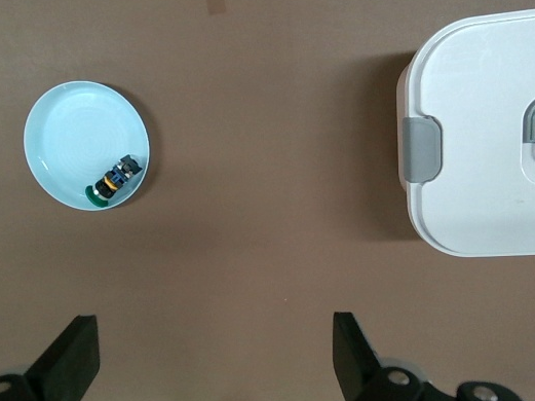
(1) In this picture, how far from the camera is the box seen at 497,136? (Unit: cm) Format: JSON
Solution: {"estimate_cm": 37.9}
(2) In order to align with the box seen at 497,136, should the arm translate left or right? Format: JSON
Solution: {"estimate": "right"}
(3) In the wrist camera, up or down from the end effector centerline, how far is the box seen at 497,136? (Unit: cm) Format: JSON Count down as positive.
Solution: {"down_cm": -7.5}
